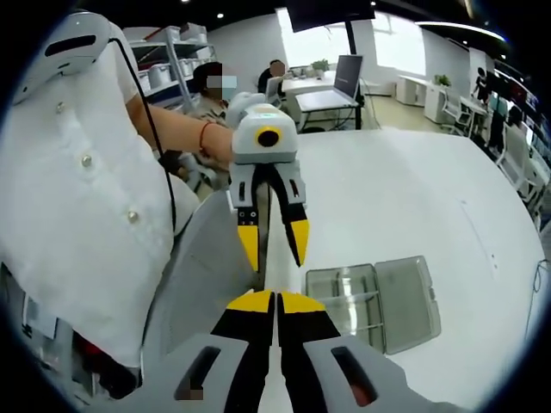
depth check: the point at x=303, y=99 vs the point at x=132, y=200, which is farther
=> point at x=303, y=99
depth check: the point at x=332, y=205 vs the point at x=260, y=67, which is farther
=> point at x=260, y=67
depth check: the point at x=349, y=91 vs the point at x=140, y=141, which is farther
=> point at x=349, y=91
Estimate the real-world distance between the point at x=132, y=200 and the point at x=162, y=239. In cm, please. Leave out the unit.
=> 6.5
